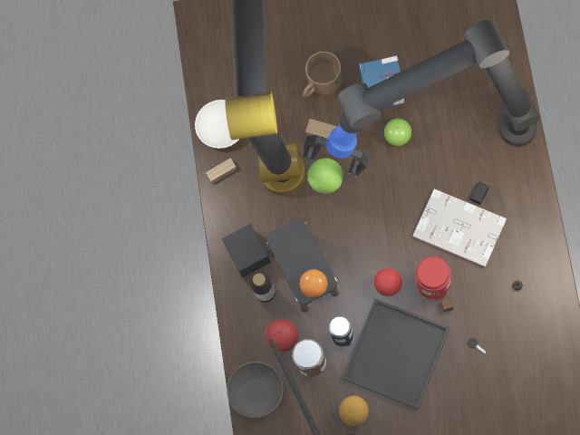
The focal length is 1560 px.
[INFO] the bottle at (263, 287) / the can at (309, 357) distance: 0.21 meters
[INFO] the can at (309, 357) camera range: 3.73 meters
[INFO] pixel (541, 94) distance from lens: 4.80 meters
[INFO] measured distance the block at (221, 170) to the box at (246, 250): 0.24 meters
